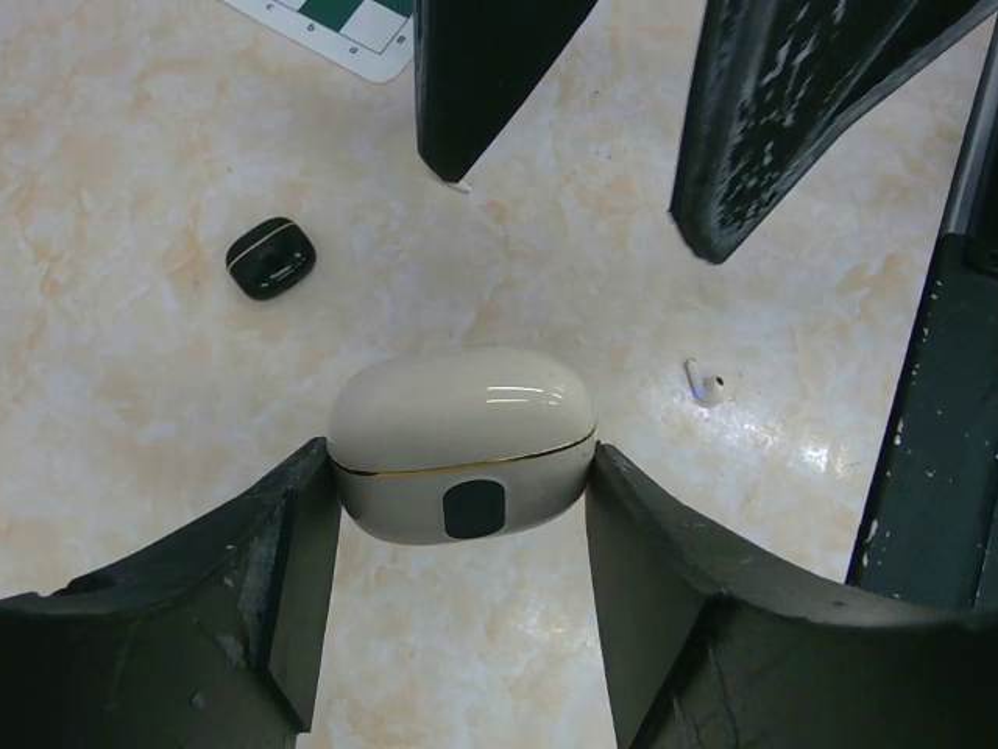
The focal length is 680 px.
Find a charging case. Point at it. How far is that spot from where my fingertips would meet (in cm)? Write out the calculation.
Where the fingertips would meet: at (459, 462), depth ≈ 14.9 cm
Charging case: at (460, 428), depth ≈ 12.1 cm
Forward = object depth - fingertip depth = 12.1 - 14.9 = -2.8 cm
Right of the fingertips ≈ 0.0 cm
Down from the fingertips ≈ -1.0 cm
Distance = √(forward² + right² + down²) = √((-2.8)² + 0.0² + (-1.0)²) = 3.0 cm
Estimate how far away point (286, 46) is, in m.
0.487
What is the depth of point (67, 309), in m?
0.436
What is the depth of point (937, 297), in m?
0.429
